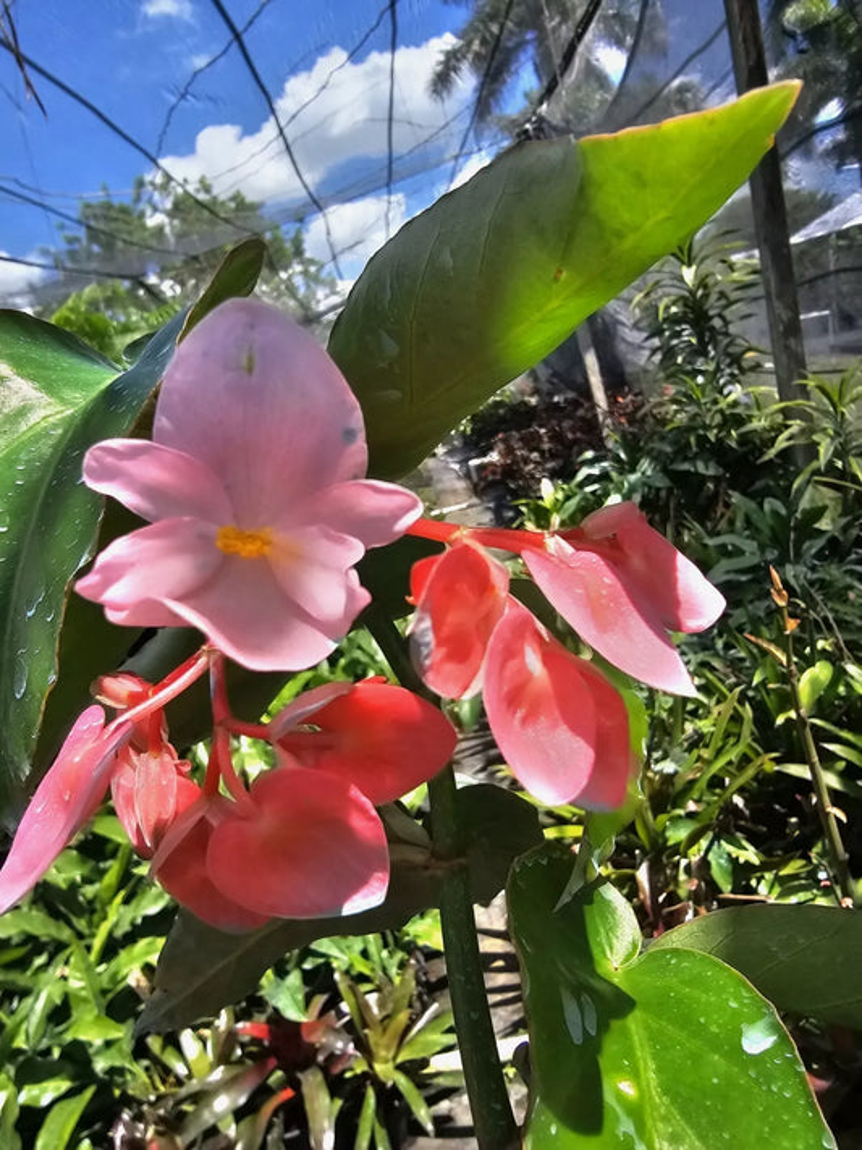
Relative to the camera, the glossy green leaf @ (88, 617) sits at a depth of 21cm.
The depth of the spot at pixel (439, 602) is 17cm.
Between the pink begonia flower @ (246, 497) and the large green leaf @ (528, 264), the distance is 6cm.
The estimated depth of the large green leaf @ (528, 264) from the camera is 19cm.
The range from the camera to the pink begonia flower @ (246, 497) is 17cm.
Looking through the camera, the flower cluster @ (544, 672) is about 17cm away.
The range from the camera to the spot at pixel (4, 885) is 17cm.
